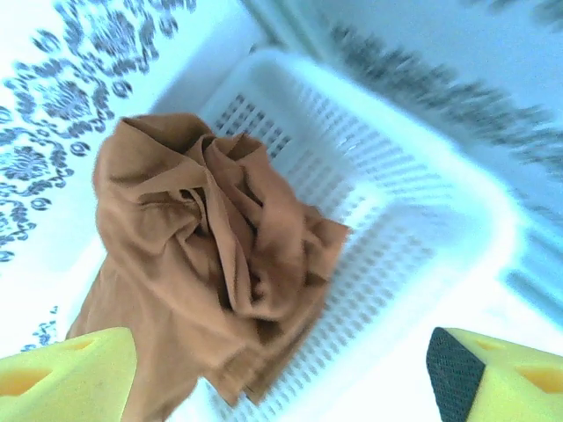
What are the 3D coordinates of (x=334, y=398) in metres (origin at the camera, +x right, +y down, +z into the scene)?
(0.046, 0.158, 0.295)

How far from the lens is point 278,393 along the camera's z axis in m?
0.32

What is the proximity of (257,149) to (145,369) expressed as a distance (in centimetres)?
16.1

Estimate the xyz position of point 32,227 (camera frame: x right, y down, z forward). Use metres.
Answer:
(-0.212, 0.011, 0.291)

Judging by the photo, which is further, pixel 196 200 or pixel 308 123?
pixel 308 123

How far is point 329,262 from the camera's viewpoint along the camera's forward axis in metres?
0.25

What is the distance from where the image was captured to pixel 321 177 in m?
0.35

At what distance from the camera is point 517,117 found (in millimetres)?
201

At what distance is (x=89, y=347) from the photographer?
0.253ft

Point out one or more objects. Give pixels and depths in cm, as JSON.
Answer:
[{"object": "long pants", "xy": [203, 255], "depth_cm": 19.5}, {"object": "basket", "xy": [413, 221], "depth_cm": 29.4}]

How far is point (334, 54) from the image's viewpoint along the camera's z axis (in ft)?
1.02

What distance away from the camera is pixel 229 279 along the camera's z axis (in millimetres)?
193

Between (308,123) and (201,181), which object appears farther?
(308,123)

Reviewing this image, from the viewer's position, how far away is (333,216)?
13.28 inches

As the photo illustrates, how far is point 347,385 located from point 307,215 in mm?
156

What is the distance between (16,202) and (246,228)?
0.20 m

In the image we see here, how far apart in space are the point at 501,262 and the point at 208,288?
15.6 cm

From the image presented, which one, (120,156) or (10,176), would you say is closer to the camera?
(120,156)
